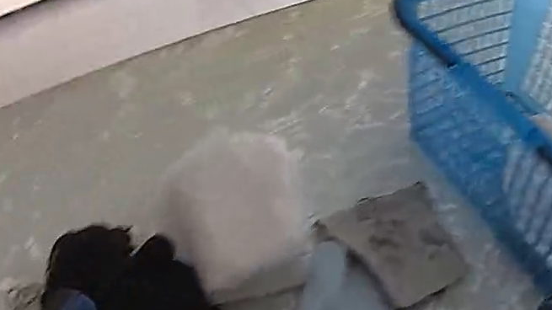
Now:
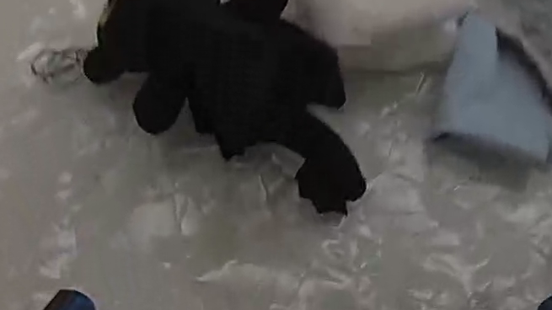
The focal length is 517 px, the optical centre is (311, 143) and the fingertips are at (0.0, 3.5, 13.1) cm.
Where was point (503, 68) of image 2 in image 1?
[350, 284]
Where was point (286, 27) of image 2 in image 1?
[179, 269]
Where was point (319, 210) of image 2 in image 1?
out of view
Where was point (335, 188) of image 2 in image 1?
out of view
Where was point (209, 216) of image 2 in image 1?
out of view
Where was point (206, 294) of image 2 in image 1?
out of view
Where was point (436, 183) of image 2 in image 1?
out of view
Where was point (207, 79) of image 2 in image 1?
out of view
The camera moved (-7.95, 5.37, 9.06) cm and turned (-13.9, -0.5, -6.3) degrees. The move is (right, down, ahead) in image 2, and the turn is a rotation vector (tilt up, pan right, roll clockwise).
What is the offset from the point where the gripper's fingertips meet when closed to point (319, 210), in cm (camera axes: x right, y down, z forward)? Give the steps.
Match in image 1: out of view, so can't triangulate
Depth by eye ≈ 22.2 cm
Right of the camera = (x − centre x) × depth ÷ focal length = (319 − 311) × 22.2 ÷ 517 = 0.3 cm
Down from the camera = (y − centre y) × depth ÷ focal length = (210 − 143) × 22.2 ÷ 517 = 2.9 cm
Offset = (right, down, depth) − fingertips = (0.3, 2.9, 22.2) − (0.0, 3.5, 13.1) = (0.3, -0.6, 9.1) cm
Between the fingers? no
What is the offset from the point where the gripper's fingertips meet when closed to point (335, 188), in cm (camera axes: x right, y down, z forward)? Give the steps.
Match in image 1: out of view, so can't triangulate
Depth by eye ≈ 22.4 cm
Right of the camera = (x − centre x) × depth ÷ focal length = (335 − 311) × 22.4 ÷ 517 = 1.0 cm
Down from the camera = (y − centre y) × depth ÷ focal length = (188 − 143) × 22.4 ÷ 517 = 1.9 cm
Offset = (right, down, depth) − fingertips = (1.0, 1.9, 22.4) − (0.0, 3.5, 13.1) = (1.0, -1.6, 9.3) cm
Between the fingers? no
